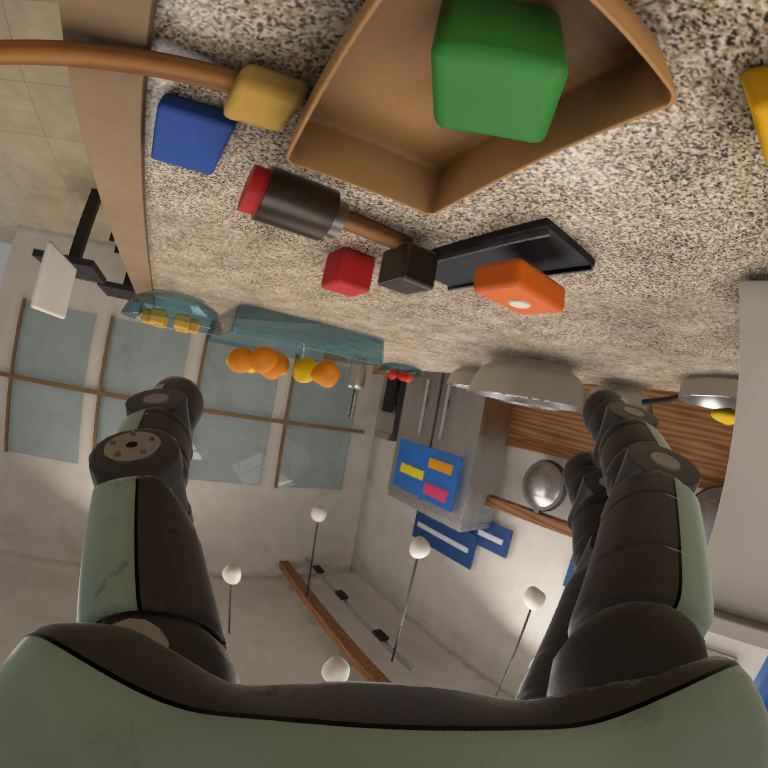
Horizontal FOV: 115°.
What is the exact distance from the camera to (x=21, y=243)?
2816mm

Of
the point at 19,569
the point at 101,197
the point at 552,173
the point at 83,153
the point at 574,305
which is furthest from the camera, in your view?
the point at 19,569

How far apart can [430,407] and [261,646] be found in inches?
125.73

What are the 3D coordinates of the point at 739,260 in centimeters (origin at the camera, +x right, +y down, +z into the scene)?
(37.7, -13.1, 26.7)

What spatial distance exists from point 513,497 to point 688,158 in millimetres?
3771

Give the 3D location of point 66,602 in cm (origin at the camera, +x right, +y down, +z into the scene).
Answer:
(-342.4, 235.6, 264.6)

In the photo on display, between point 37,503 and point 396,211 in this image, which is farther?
point 37,503

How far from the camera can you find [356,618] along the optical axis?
4.215 metres

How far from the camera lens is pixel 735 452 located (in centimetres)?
27.8

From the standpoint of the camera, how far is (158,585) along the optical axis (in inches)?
1.98

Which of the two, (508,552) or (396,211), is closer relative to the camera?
(396,211)

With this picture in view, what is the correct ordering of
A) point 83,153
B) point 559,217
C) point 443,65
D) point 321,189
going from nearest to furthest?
point 443,65
point 321,189
point 559,217
point 83,153

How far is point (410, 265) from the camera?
17.01 inches

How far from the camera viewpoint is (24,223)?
2.722 m

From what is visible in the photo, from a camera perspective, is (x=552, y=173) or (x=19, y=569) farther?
(x=19, y=569)

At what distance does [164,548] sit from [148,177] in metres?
0.470

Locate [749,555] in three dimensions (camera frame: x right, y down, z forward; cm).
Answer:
(37.5, 17.6, 23.6)

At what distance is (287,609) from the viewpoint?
4.100 meters

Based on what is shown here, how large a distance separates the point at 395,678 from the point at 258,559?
2.547m

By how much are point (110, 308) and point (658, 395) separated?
17.982 ft

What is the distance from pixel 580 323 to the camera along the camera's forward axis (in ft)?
2.213

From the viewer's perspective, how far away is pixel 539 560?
3141 mm

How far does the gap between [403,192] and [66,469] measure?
4979mm
